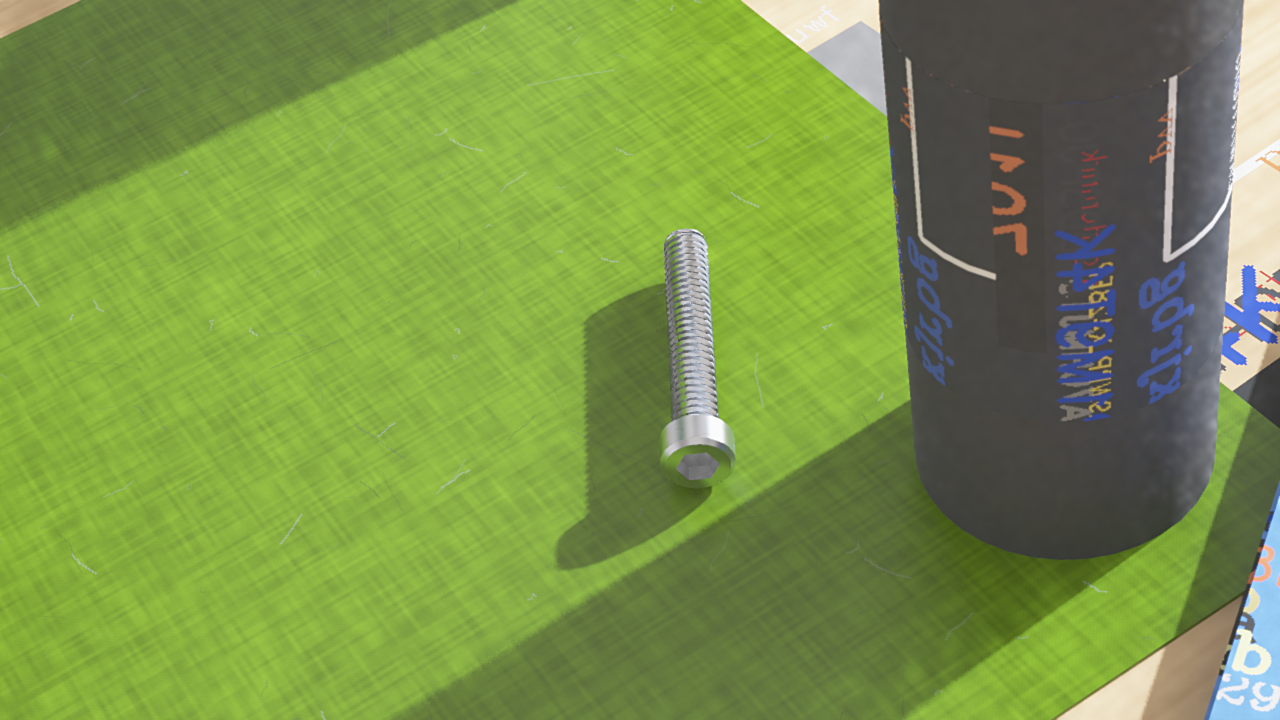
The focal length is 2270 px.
Does the bolt at 692,371 appear deeper in the image than point 1021,94?
Yep.

Does point 1192,45 appear deeper in the image than point 787,533?
Nope.

Does point 1165,267 appear deeper in the image than point 474,408?
Nope.

How far back from the lens is point 275,629?
Approximately 45.5cm.

What depth does the camera see point 1208,475 at?
It's 44.6cm away.

